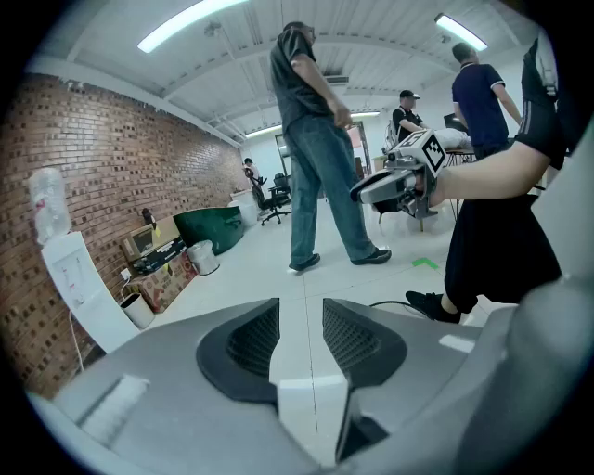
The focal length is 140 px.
depth check: the surface at 214,198 vs the surface at 348,307, which is farther surface at 214,198
Which one is farther, camera-wise: the surface at 177,294 or the surface at 344,290? surface at 177,294
the depth at the surface at 393,225 in millimeters? A rough figure will do. 1355
Distance, the surface at 177,294 to the surface at 344,290 in millimeters? A rough figure will do. 1439
what depth is the surface at 286,224 at
(in millimeters) A rough figure will do. 2327
I'd like the distance from the camera to the surface at 368,196. (in millimeters) A rough figure will do. 213
